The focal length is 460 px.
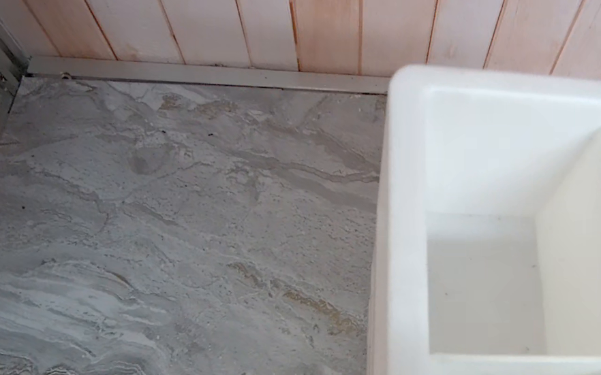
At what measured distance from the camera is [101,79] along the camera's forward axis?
0.534 m

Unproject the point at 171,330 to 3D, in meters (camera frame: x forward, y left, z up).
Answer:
(0.380, 0.097, -0.107)

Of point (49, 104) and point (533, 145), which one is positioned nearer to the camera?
point (533, 145)

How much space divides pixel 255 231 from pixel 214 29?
0.204m

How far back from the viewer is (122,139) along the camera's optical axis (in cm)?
47.8

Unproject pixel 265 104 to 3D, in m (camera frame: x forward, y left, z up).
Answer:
(0.485, 0.029, 0.072)

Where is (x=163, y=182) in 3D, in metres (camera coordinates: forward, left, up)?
(0.450, 0.114, 0.000)

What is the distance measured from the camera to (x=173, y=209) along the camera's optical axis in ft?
1.428

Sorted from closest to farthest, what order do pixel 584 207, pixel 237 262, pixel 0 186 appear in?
1. pixel 584 207
2. pixel 237 262
3. pixel 0 186

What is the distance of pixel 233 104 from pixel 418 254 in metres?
0.400

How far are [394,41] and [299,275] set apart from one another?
0.813 feet

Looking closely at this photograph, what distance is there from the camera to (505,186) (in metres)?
0.169

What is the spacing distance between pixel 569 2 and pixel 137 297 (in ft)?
1.493

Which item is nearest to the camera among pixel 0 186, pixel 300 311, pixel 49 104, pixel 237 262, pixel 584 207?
pixel 584 207

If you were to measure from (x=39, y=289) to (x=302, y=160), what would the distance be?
0.229 metres

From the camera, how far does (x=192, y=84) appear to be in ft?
1.657

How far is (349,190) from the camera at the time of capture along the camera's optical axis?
42.6 centimetres

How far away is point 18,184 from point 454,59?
1.366ft

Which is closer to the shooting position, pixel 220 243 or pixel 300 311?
pixel 300 311

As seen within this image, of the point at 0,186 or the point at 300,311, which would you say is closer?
the point at 300,311

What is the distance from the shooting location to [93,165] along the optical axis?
0.466 metres

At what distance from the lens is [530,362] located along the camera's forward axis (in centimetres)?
11.9

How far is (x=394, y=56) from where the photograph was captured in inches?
19.50
